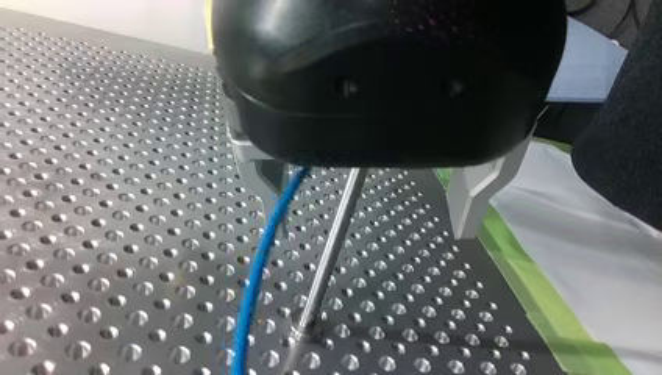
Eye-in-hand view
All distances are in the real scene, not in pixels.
direct distance point (124,178)–point (352,299): 16.9 cm.
thin metal post position in the image: (327,250)
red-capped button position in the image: Not visible.
